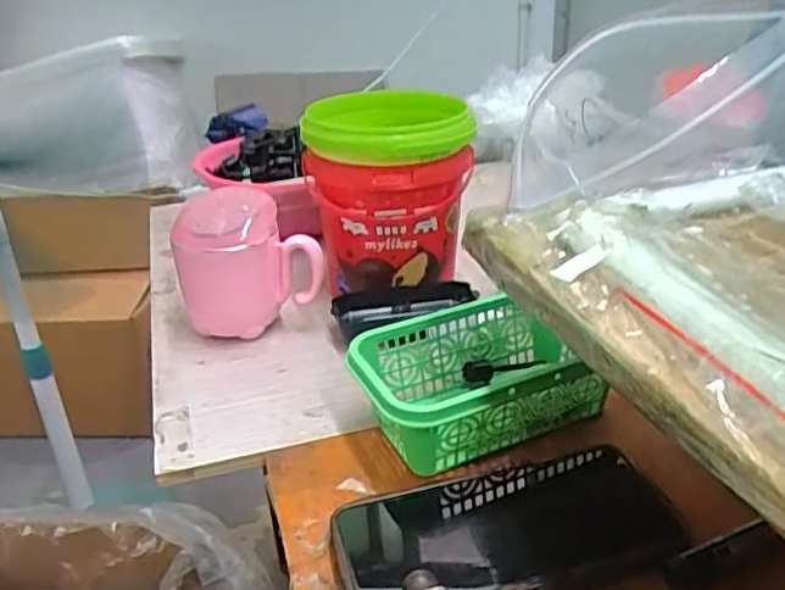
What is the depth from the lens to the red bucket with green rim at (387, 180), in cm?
58.7
